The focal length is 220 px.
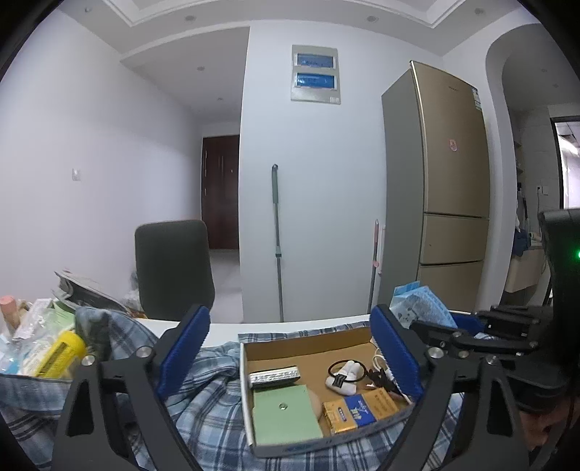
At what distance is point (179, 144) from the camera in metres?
2.77

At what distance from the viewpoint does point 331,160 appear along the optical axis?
1.32 metres

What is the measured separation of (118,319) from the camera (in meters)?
0.20

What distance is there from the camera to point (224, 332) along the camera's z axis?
414mm

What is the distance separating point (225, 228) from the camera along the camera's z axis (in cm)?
396.4

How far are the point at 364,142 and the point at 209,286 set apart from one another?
128.5 cm

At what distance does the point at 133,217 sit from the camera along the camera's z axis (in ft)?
6.20

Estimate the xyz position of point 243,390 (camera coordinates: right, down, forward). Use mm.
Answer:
(-55, 173, 219)

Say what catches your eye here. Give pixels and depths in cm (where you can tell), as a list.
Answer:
- black hair tie (344, 369)
- green card (282, 412): 20.3 cm
- yellow tube (59, 353)
- blue checked shirt (213, 409): 21.8 cm
- silvery bar (274, 376): 24.7 cm

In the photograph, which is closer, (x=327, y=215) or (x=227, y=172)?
(x=327, y=215)

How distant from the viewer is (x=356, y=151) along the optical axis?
4.279ft

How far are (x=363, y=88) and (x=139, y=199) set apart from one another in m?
2.33

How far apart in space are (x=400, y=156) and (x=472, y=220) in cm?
55.1

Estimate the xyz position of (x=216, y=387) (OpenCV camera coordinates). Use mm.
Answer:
(-99, 192, 243)

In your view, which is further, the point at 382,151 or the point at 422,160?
the point at 382,151

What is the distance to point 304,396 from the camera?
0.761 feet

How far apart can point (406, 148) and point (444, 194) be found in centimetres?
33.7

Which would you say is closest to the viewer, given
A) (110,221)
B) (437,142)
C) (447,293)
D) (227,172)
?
(437,142)
